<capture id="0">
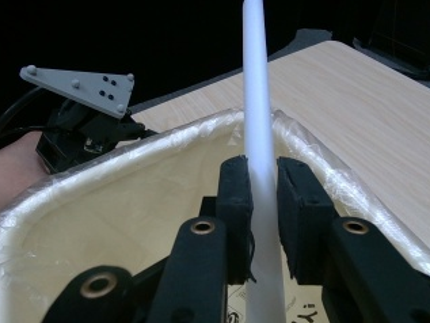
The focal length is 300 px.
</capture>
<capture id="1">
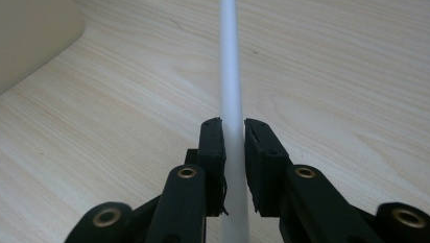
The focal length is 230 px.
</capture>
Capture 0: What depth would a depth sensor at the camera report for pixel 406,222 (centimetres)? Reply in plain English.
I'd estimate 27.7 centimetres.
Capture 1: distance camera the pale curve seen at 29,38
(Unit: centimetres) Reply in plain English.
19.5 centimetres from the camera.
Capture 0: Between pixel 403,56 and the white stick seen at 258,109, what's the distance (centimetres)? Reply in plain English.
roughly 163.7 centimetres
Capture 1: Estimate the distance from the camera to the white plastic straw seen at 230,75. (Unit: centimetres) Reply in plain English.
About 13.1 centimetres from the camera.
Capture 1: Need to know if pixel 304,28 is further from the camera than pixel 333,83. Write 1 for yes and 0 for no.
1
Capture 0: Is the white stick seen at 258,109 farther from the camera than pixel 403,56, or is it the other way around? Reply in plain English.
Pixel 403,56, by depth.
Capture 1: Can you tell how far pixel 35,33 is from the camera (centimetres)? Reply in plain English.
It's roughly 19.7 centimetres from the lens.
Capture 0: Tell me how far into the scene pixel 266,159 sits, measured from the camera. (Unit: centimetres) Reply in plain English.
11.3 centimetres.
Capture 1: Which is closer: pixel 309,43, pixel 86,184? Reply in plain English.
Pixel 86,184 sits closer.
